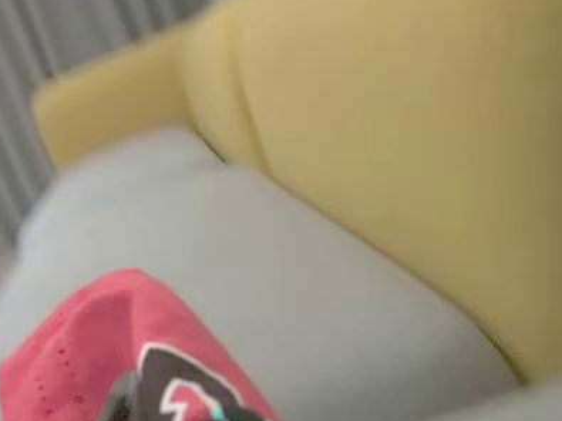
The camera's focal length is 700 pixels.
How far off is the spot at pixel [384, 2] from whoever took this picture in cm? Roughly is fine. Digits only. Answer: 69
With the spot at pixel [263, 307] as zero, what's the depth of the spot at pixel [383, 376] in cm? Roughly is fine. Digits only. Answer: -12
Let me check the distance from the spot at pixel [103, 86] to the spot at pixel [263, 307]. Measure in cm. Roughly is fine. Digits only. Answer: 233
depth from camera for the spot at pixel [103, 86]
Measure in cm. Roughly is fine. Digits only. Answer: 284
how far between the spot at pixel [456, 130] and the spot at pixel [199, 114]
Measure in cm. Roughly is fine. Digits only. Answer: 179
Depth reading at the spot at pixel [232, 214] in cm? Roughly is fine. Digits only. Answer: 108
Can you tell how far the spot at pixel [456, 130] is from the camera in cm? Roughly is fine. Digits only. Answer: 61
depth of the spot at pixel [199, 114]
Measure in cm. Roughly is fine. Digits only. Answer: 234
